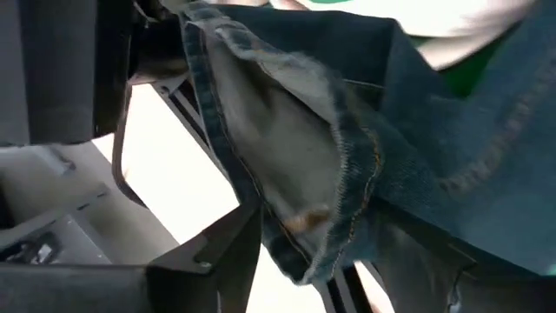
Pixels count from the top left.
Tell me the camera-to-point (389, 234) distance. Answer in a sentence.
From the lens, point (389, 234) is about 8.3 cm away.

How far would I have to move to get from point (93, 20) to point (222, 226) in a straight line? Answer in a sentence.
The Euclidean distance from point (93, 20) to point (222, 226) measures 8.8 cm.

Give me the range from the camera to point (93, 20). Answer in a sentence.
From the viewpoint of this photo, point (93, 20) is 10.0 cm away.

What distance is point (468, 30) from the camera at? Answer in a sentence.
The distance from the camera to point (468, 30) is 17.5 cm.

